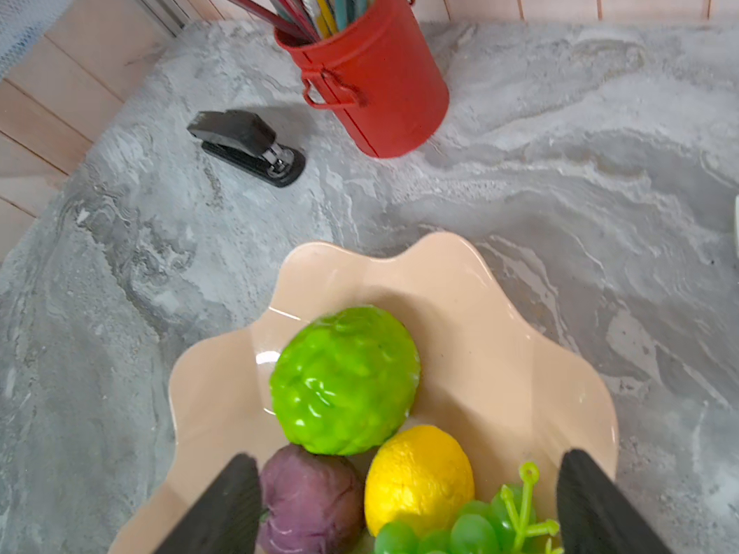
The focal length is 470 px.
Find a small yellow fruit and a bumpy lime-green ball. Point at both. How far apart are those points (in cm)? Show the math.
Small yellow fruit: pixel (419, 482), depth ≈ 20.6 cm
Bumpy lime-green ball: pixel (349, 371), depth ≈ 21.9 cm
Difference across the image ≈ 5.3 cm
Depth difference = 21.9 - 20.6 = 1.3 cm
Straight-line distance = √(difference across the image² + depth difference²) = √(5.3² + 1.3²) = 5.5 cm
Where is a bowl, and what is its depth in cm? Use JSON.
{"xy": [517, 397], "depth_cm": 22.7}
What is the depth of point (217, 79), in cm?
57.7
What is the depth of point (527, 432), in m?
0.222
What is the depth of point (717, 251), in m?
0.251
